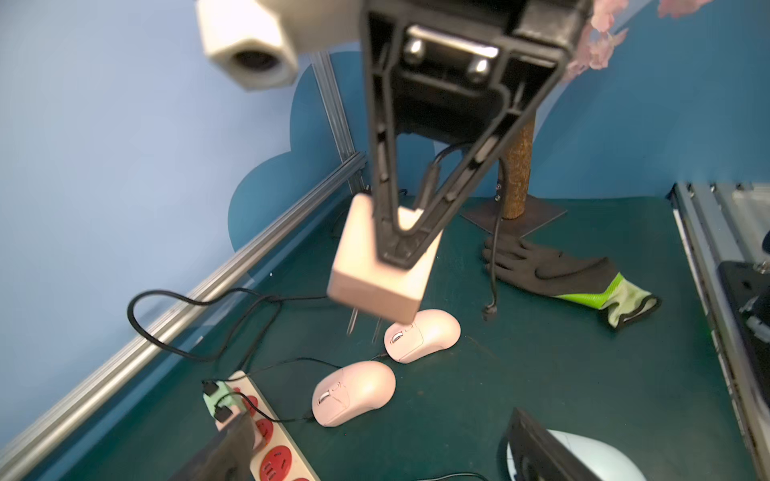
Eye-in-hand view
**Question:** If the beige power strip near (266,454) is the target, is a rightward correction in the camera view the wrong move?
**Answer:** Yes.

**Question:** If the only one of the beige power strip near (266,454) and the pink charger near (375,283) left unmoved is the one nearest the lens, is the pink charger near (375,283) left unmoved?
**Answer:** Yes.

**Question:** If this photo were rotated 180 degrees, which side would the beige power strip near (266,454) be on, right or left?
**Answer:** Right.

